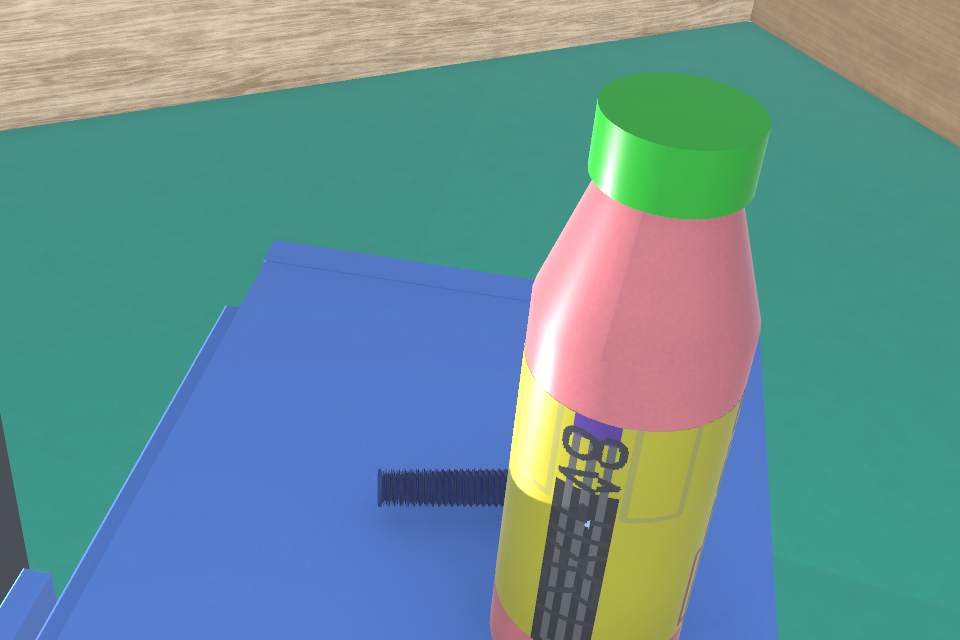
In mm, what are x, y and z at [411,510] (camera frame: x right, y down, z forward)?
(-18, 49, 317)

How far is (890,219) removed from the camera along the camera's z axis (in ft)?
10.248

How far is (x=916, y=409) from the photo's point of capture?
249.5 cm

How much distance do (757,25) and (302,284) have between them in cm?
397.7

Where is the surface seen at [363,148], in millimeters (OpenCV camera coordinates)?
(-302, -444, 3199)

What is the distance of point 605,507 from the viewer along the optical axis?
0.238 metres

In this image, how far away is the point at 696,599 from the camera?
300 millimetres

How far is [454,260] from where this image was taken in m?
2.802

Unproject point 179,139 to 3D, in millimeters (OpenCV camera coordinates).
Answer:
(-768, -462, 3156)

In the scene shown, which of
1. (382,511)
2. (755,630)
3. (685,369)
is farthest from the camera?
(382,511)

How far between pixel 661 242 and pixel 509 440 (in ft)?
0.461

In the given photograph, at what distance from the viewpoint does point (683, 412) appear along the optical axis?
22.5 cm

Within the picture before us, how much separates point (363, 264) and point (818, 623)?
178.5 centimetres

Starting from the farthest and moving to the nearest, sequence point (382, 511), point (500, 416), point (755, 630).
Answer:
point (500, 416) > point (382, 511) > point (755, 630)

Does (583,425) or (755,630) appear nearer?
(583,425)

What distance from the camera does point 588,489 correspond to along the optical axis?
9.33 inches

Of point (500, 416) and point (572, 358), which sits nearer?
point (572, 358)

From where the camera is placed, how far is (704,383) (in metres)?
0.222

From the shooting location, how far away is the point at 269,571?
29.6cm

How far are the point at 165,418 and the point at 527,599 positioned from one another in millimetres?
144

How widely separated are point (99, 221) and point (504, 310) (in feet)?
8.471

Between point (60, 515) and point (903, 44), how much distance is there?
2711mm
